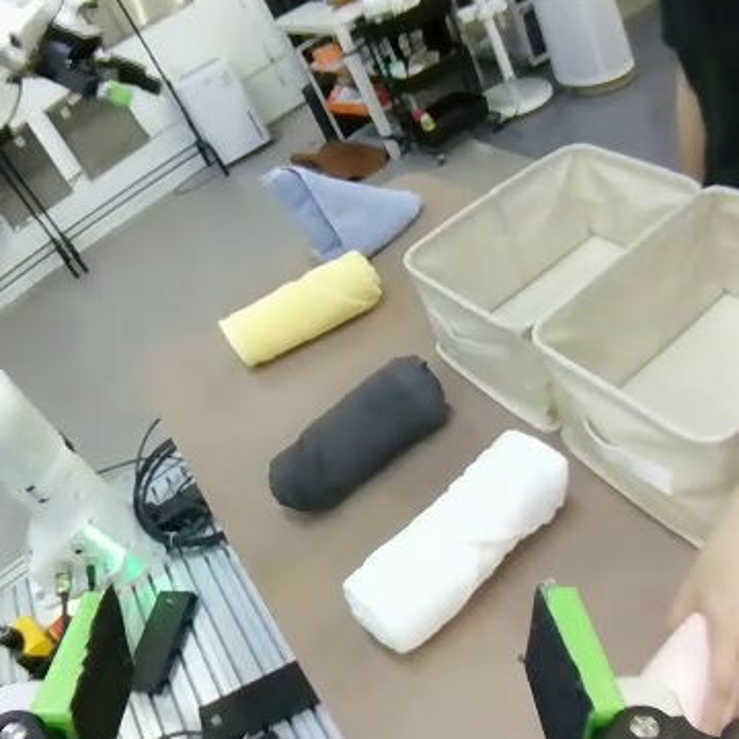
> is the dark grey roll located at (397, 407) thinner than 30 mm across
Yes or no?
No.
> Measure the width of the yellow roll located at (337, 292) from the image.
76 mm.
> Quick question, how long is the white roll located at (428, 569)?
219 mm.
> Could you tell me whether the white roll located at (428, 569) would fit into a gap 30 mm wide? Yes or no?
No.
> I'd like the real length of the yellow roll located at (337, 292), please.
209 mm.
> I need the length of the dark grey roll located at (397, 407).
207 mm.
